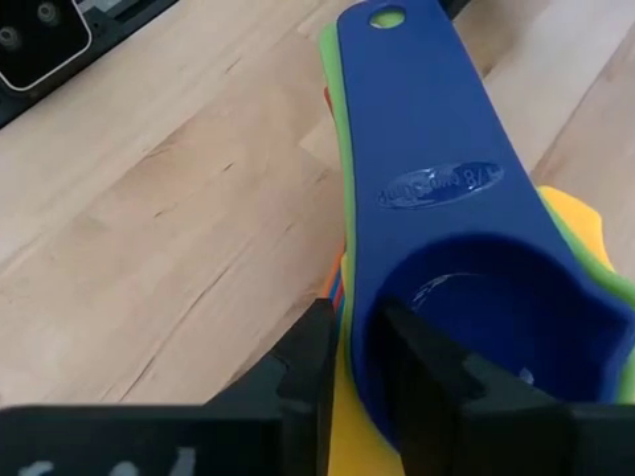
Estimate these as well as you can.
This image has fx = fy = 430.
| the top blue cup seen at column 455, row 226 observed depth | 89mm |
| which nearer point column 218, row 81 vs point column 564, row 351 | point column 564, row 351 |
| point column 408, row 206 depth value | 92mm |
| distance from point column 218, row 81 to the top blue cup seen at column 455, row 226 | 147mm |
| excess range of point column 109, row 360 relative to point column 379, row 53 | 39mm |
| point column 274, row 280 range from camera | 168mm |
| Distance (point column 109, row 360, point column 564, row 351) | 143mm |
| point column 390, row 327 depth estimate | 89mm |
